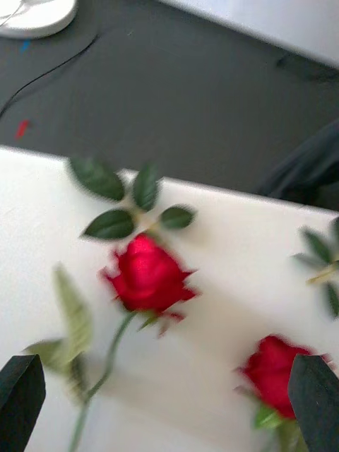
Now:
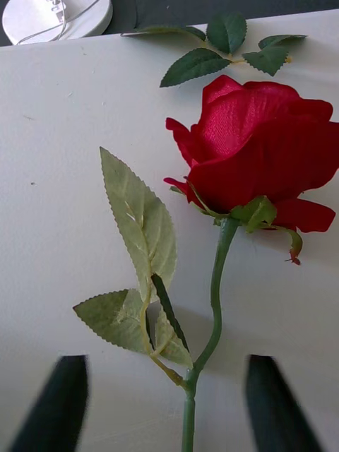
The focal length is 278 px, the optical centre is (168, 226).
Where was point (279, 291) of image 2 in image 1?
[124, 395]
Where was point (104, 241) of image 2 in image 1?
[13, 346]
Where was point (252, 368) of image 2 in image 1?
on the gripper
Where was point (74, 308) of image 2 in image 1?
out of view
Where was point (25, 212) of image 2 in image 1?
out of view
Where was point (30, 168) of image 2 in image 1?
out of view
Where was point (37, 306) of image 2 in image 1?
out of view
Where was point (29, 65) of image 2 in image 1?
out of view
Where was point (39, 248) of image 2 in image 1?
out of view
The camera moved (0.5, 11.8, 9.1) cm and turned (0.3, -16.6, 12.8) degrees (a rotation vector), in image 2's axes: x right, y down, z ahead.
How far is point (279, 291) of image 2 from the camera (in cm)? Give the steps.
Match in image 1: (124, 395)
Lens distortion: small
Corrected for the turn = (124, 395) rotated by (-0.3, 16.6, -12.8) degrees = (244, 396)
Disparity in y = 396 - 291 = 105 px
Pixels from centre = 396 - 226 = 170 px
Depth = (focal length · move down - pixels from centre · move ahead) / disparity = (278 · 11.8 - 170 · 9.1) / 105 = (3280.4 - 1547) / 105 = 1733.4 / 105 = 16.5 cm
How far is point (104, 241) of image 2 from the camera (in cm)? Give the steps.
Match in image 1: (13, 346)
Lens distortion: small
Corrected for the turn = (13, 346) rotated by (-0.3, 16.6, -12.8) degrees = (132, 356)
Disparity in y = 356 - 241 = 115 px
Pixels from centre = 356 - 226 = 130 px
Depth = (focal length · move down - pixels from centre · move ahead) / disparity = (278 · 11.8 - 130 · 9.1) / 115 = (3280.4 - 1183) / 115 = 2097.4 / 115 = 18.2 cm
